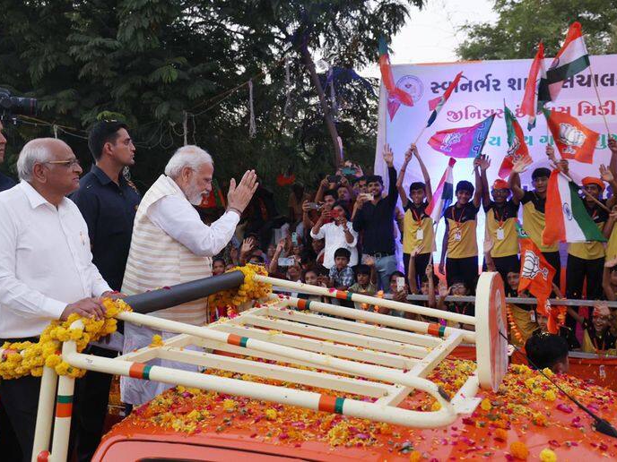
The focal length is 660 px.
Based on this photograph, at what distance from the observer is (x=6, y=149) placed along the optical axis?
34.4 feet

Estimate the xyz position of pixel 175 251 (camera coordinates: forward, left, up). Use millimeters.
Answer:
(3372, 681, -103)

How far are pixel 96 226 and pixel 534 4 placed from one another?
752 inches

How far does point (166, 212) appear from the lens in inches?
130

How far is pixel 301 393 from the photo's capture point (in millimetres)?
1798

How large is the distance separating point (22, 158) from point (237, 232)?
26.7 ft

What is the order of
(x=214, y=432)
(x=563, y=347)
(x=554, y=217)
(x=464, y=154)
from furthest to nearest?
1. (x=464, y=154)
2. (x=554, y=217)
3. (x=563, y=347)
4. (x=214, y=432)

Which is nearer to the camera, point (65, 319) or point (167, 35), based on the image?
point (65, 319)

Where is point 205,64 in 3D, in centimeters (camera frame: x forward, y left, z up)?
(979, 152, 247)

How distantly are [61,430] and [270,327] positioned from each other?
1.03 meters

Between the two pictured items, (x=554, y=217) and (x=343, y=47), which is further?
(x=343, y=47)

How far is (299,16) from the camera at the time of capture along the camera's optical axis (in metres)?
9.47

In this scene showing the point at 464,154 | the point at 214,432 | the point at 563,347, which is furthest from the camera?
the point at 464,154

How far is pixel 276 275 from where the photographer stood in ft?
27.4

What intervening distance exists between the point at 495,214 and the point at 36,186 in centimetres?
538

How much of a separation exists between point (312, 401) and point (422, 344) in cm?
108

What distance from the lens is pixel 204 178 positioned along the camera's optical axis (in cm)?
352

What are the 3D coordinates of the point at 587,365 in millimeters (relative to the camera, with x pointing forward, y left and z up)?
(5273, -2205, -1065)

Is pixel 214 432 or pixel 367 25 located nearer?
pixel 214 432

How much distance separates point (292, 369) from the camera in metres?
2.19

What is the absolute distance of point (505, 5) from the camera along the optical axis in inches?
855

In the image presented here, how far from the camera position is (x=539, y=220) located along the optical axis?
6.98 m

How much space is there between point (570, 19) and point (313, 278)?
15.5 m
